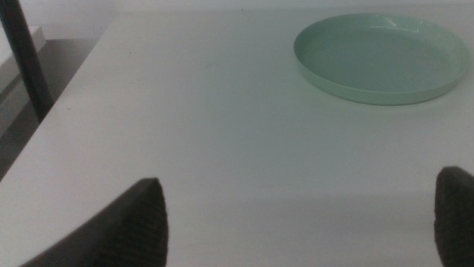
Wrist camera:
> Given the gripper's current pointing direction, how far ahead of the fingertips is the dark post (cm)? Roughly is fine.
about 28 centimeters
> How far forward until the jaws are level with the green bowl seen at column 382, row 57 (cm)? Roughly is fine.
about 38 centimeters
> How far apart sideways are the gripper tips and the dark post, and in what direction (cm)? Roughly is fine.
left: 24 centimeters
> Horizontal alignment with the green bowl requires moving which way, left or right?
right
